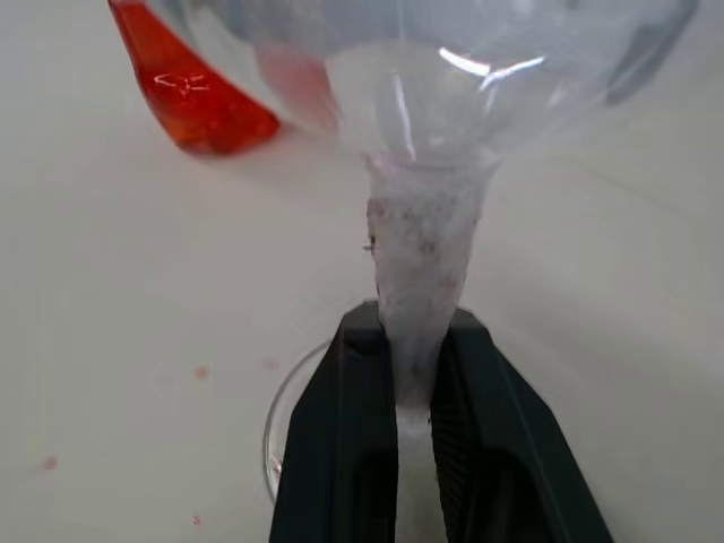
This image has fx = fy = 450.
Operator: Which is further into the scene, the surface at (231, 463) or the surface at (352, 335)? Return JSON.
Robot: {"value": "surface at (231, 463)"}
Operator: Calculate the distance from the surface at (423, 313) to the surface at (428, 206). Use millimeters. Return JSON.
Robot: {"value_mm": 18}
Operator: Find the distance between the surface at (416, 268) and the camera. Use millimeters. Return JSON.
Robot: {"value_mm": 79}
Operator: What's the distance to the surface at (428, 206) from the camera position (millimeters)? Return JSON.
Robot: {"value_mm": 76}
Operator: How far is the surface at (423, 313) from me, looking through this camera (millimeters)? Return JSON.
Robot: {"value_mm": 73}
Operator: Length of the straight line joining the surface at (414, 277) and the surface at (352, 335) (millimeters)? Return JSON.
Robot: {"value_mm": 15}
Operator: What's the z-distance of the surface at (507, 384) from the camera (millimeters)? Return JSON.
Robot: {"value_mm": 67}
